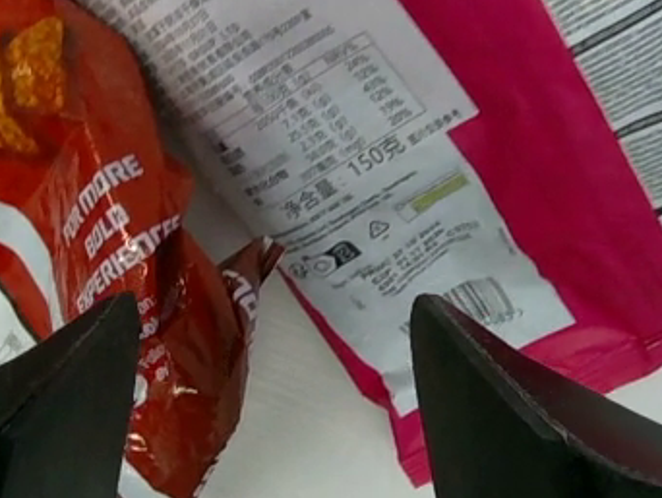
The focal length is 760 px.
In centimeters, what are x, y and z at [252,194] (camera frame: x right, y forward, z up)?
(-2.2, 21.3, 1.5)

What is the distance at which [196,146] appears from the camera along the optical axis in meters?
0.209

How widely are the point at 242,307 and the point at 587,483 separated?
4.44 inches

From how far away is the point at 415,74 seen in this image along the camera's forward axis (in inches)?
7.36

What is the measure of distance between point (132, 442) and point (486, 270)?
11.7 cm

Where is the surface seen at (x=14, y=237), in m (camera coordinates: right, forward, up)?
(-0.086, 0.201, 0.003)

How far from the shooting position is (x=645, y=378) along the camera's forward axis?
0.259 metres

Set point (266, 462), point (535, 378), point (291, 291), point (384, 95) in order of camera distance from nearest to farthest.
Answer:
point (535, 378) < point (384, 95) < point (291, 291) < point (266, 462)

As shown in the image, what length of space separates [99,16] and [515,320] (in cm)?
15.3

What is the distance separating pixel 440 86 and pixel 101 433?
117mm

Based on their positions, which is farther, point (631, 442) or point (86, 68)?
point (86, 68)

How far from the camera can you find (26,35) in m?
0.170

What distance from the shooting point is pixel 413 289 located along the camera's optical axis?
0.774 ft

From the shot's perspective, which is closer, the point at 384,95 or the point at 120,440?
the point at 120,440

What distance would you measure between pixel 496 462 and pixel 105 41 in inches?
5.44

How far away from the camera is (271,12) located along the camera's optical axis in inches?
7.07

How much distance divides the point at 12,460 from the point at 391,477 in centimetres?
22.3

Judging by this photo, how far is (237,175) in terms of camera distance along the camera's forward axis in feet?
0.687

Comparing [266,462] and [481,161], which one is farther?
[266,462]

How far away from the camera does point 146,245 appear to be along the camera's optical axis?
0.163m

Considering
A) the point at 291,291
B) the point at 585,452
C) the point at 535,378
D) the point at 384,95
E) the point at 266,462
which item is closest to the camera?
the point at 585,452

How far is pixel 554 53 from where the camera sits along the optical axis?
17.7cm

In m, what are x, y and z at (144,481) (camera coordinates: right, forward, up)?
(-0.044, 0.178, -0.054)
